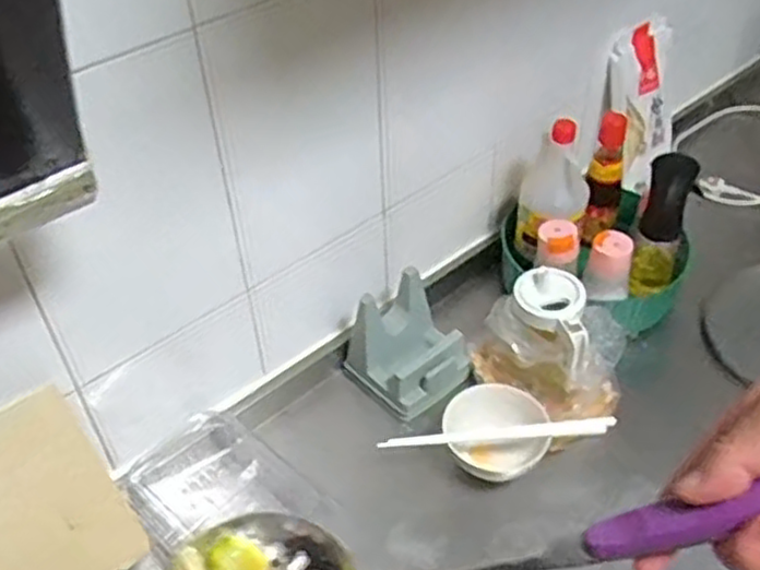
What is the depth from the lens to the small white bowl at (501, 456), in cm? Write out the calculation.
Edge pixels: (442, 419), (548, 419)
True span across the view ≈ 12.2 cm
Apparent span = 548 − 442 = 106 px
Focal length ≈ 780 px
Distance from the camera = focal length × true span ÷ apparent span = 780 × 12.2 ÷ 106 = 89.8 cm
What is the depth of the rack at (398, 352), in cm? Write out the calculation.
Edge pixels: (364, 295), (439, 401)
True span across the view ≈ 15.9 cm
Apparent span = √((439 − 364)² + (401 − 295)²) = 130 px
Distance from the camera = focal length × true span ÷ apparent span = 780 × 15.9 ÷ 130 = 95.4 cm
